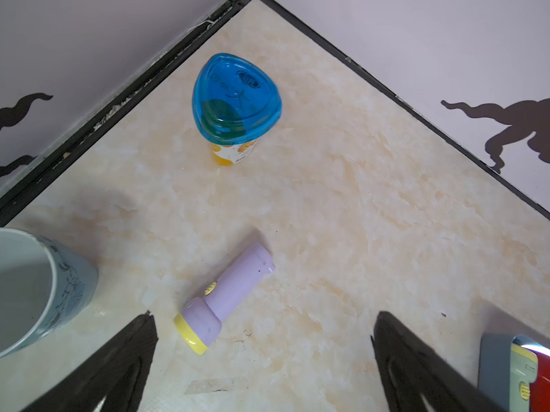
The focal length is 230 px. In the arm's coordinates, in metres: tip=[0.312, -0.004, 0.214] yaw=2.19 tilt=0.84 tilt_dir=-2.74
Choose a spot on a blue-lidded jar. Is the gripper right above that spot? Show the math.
Blue-lidded jar: at (236, 103)
Spot straight below the gripper: (225, 304)
Gap right in the picture ≈ -0.004 m
Gap up in the picture ≈ 0.182 m
Picture right, in the arm's axes = (cos(yaw), sin(yaw)) = (cos(2.19), sin(2.19)) = (-0.580, 0.814)
Picture up, in the arm's axes = (-sin(yaw), cos(yaw)) = (-0.814, -0.580)
Move = gap right · picture right + gap up · picture up = -0.004 · (-0.580, 0.814) + 0.182 · (-0.814, -0.580) = (-0.146, -0.109) m
Goal = tip + move = (0.312, -0.004) + (-0.146, -0.109) = (0.166, -0.113) m
Length of the move = √((-0.146)² + (-0.109)²) = 0.182 m
Lined up (within 0.02 m)? 0.182 ≥ 0.02, so no
